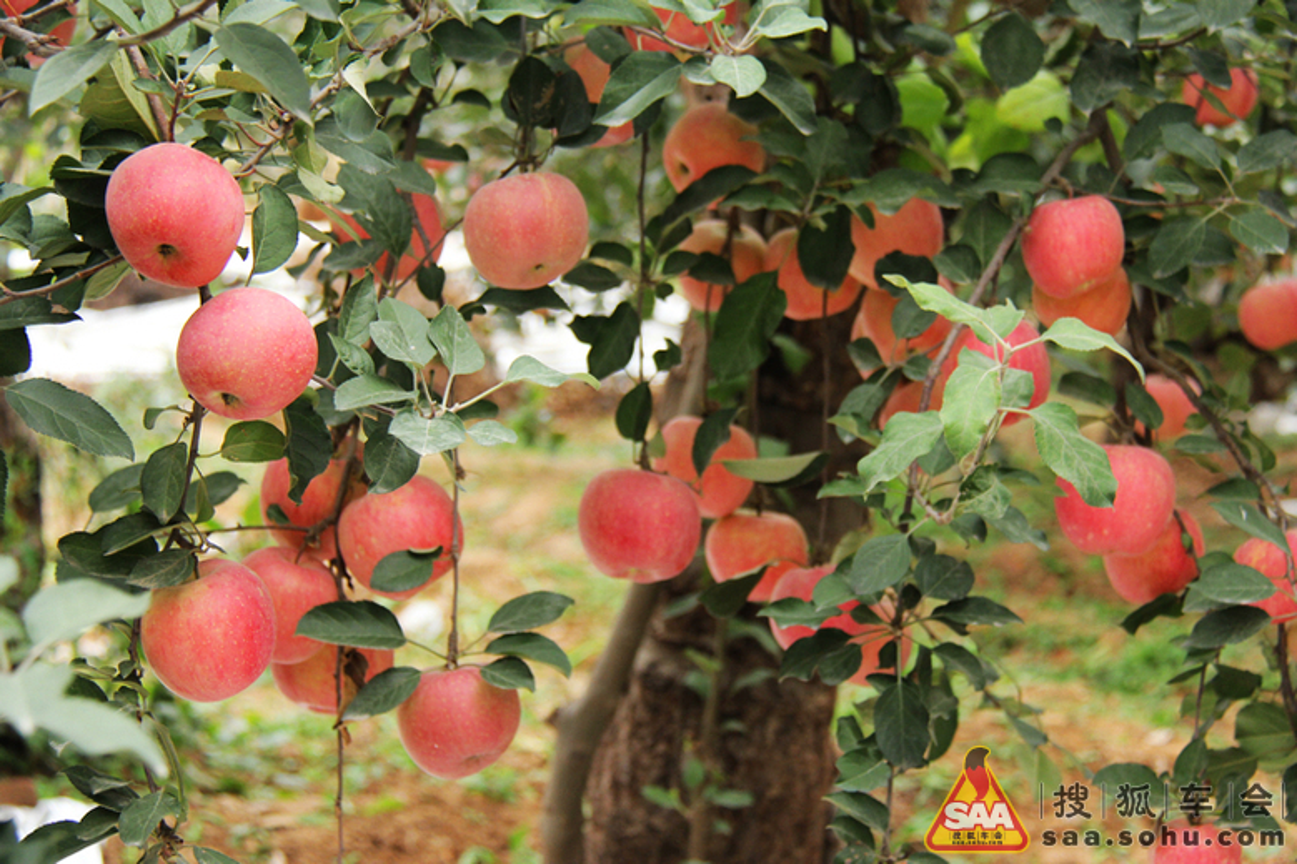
From this photo, how wide is the apple @ (173, 213)?
Answer: ~8.1 centimeters.
Between the apple @ (173, 213) and the green leaf @ (77, 610), which is at greater depth?
Answer: The apple.
